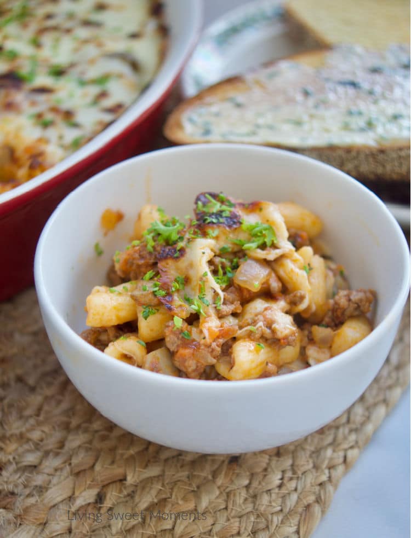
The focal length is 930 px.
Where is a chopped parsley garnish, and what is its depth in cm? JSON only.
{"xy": [257, 236], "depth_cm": 31.9}
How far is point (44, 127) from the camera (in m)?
0.403
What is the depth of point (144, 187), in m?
0.361
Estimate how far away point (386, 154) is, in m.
0.399
